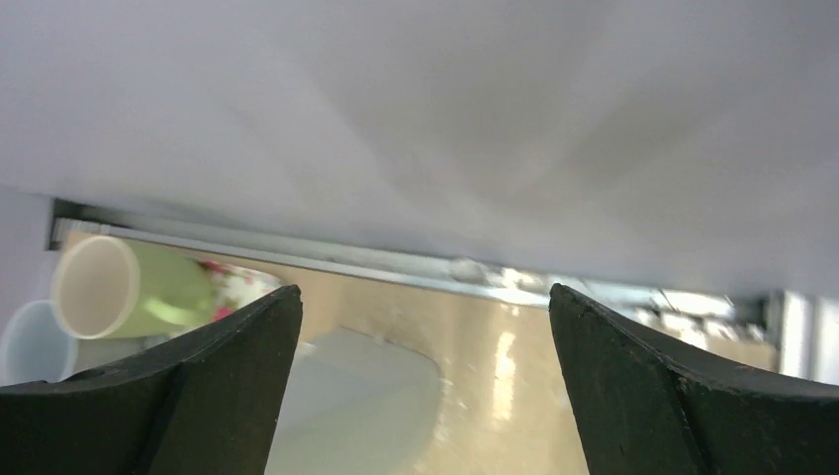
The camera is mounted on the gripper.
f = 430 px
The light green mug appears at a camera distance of 12.9in.
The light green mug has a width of 3.0in.
